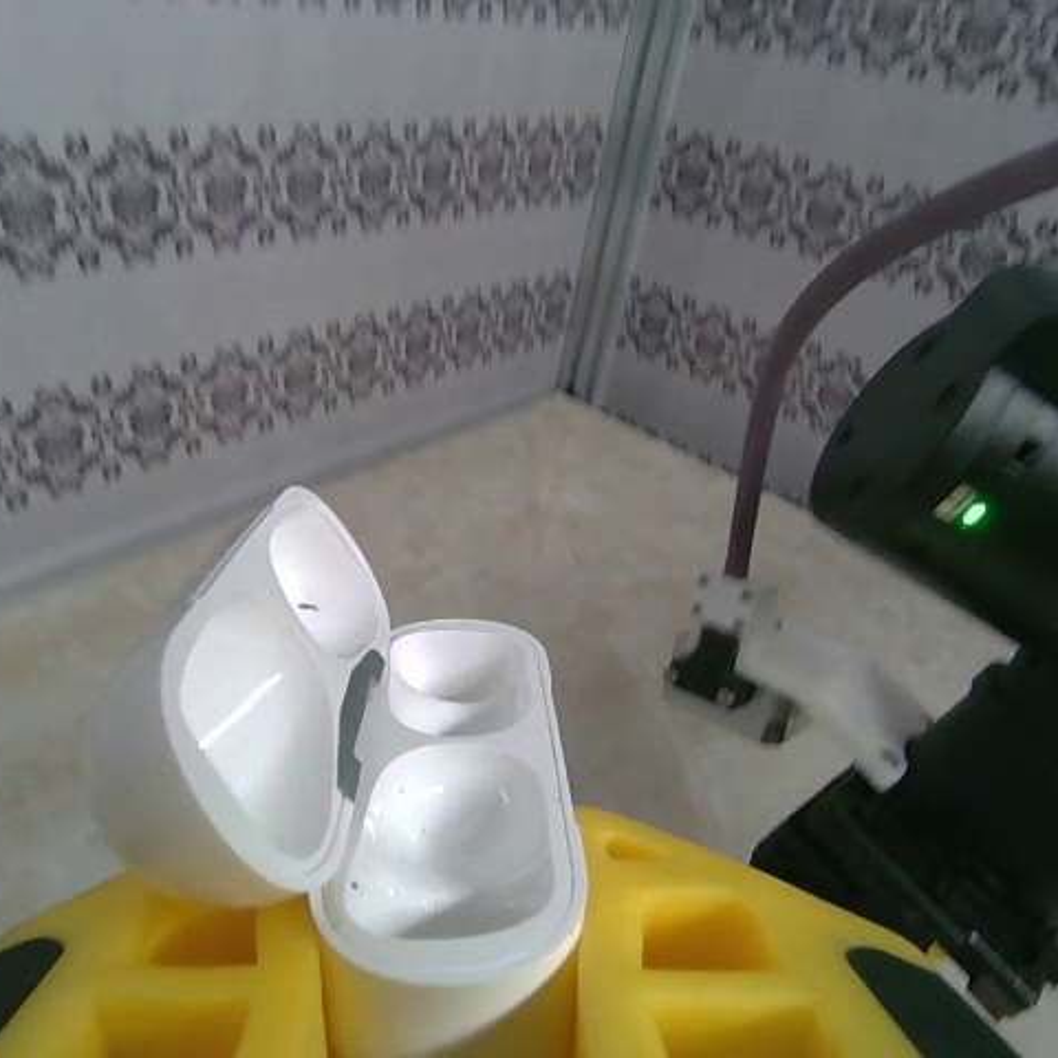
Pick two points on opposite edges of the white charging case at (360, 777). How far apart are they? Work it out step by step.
True size: about 3.7 cm
Edge pixels: (178, 619), (566, 956)
Apparent size = sqrt((566 - 178)^2 + (956 - 619)^2) = 514 px
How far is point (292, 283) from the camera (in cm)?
57.8
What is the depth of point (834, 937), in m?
0.063
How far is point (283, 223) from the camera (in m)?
0.552
